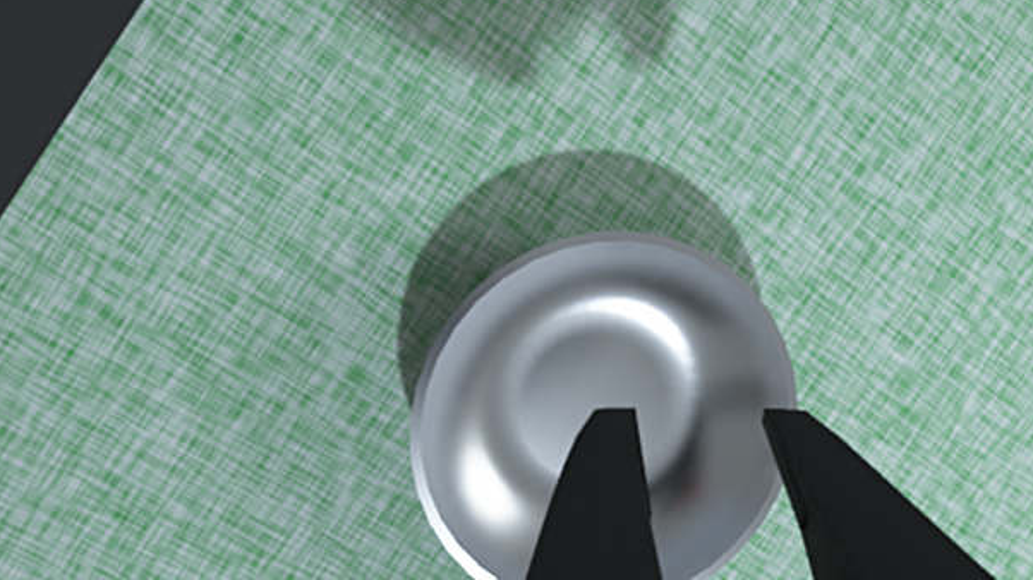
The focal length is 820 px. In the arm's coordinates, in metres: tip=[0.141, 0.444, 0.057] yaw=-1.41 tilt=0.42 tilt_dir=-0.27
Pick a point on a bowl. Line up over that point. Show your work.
Bowl: at (587, 356)
Where the gripper would land: (598, 331)
Error right in the picture ≈ -0.003 m
Error up in the picture ≈ -0.008 m
Picture right, in the arm's axes = (cos(yaw), sin(yaw)) = (cos(-1.41), sin(-1.41)) = (0.160, -0.987)
Picture up, in the arm's axes = (-sin(yaw), cos(yaw)) = (0.987, 0.160)
Move = error right × picture right + error up × picture up = -0.003 × (0.160, -0.987) + (-0.008) × (0.987, 0.160) = (-0.008, 0.002) m
New position = tip + move = (0.141, 0.444) + (-0.008, 0.002) = (0.133, 0.446) m
Length of the move = √((-0.008)² + 0.002²) = 0.008 m
Lined up to begin with (within 0.02 m)? 0.008 < 0.02, so yes
